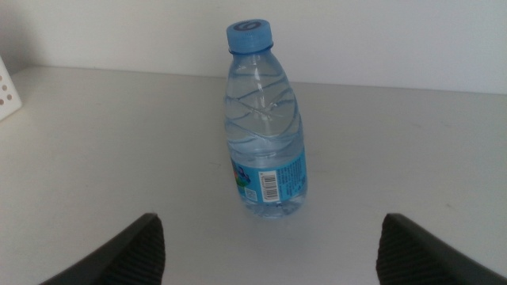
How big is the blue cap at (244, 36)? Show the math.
Physical size ≈ 2.9 cm
Endpoints: (228, 40), (270, 32)
Apparent size = sqrt((270 - 228)^2 + (40 - 32)^2) = 43 px
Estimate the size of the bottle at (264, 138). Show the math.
Physical size ≈ 16.3 cm
Endpoints: (246, 20), (277, 217)
Apparent size = sqrt((277 - 246)^2 + (217 - 20)^2) = 199 px
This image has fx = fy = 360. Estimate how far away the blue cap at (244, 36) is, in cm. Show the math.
Distance from the camera = focal length * physical size / apparent size = 360 * 2.9 / 43 = 24.3 cm
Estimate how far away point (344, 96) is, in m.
0.486
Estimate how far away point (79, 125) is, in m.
0.515
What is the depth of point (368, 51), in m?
0.469
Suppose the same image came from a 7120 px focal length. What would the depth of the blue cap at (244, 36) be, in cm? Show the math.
Distance from the camera = focal length * physical size / apparent size = 7120 * 2.9 / 43 = 480.2 cm
